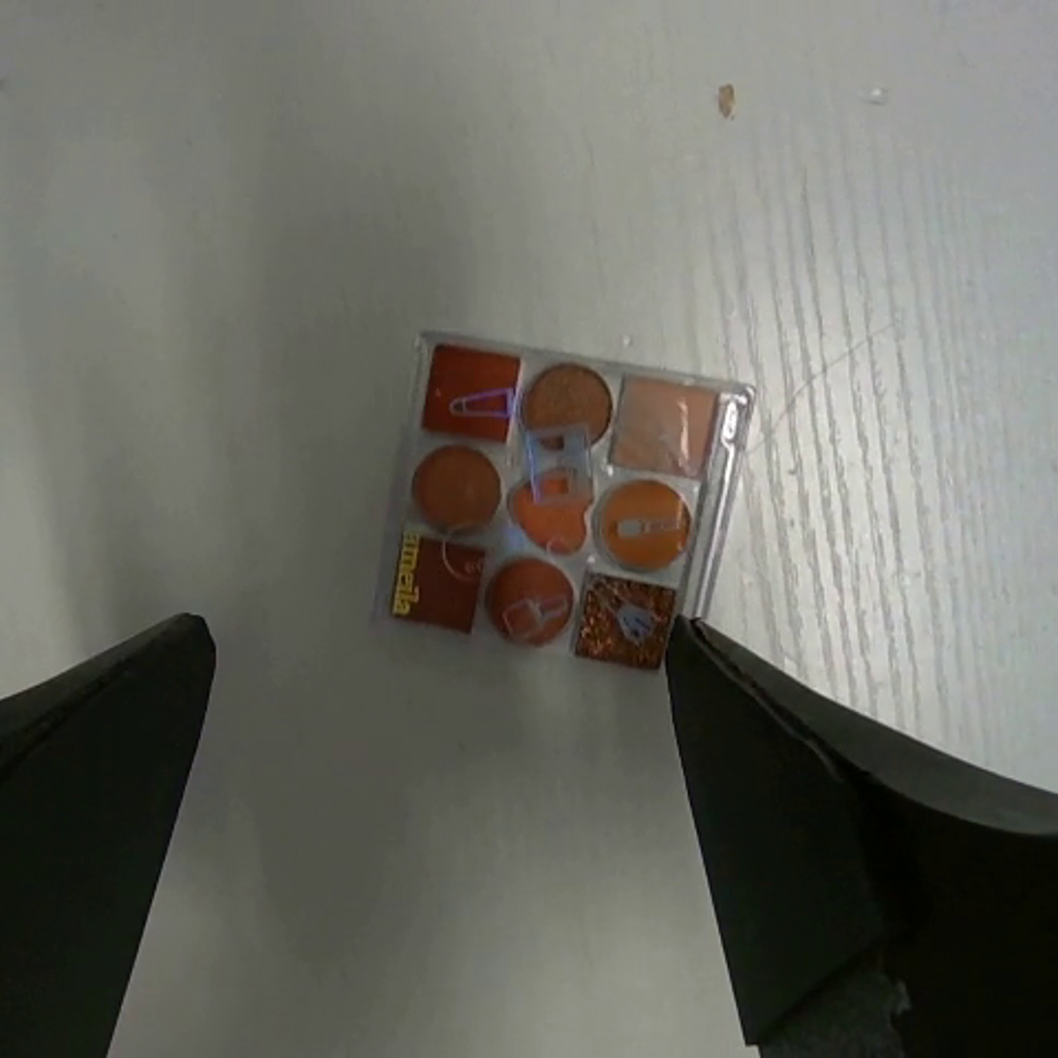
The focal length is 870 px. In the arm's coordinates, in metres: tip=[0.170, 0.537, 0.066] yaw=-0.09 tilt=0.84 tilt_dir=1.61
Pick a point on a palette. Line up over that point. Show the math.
Palette: at (565, 483)
Where the gripper would land: (476, 604)
Error right in the picture ≈ 0.020 m
Error up in the picture ≈ 0.027 m
Picture right, in the arm's axes = (cos(yaw), sin(yaw)) = (cos(-0.09), sin(-0.09)) = (0.996, -0.090)
Picture up, in the arm's axes = (-sin(yaw), cos(yaw)) = (0.090, 0.996)
Move = error right * picture right + error up * picture up = 0.020 * (0.996, -0.090) + 0.027 * (0.090, 0.996) = (0.022, 0.025) m
New position = tip + move = (0.170, 0.537) + (0.022, 0.025) = (0.192, 0.562) m
Length of the move = sqrt(0.022^2 + 0.025^2) = 0.033 m
Lined up before moving (within 0.02 m)? 0.033 >= 0.02, so no
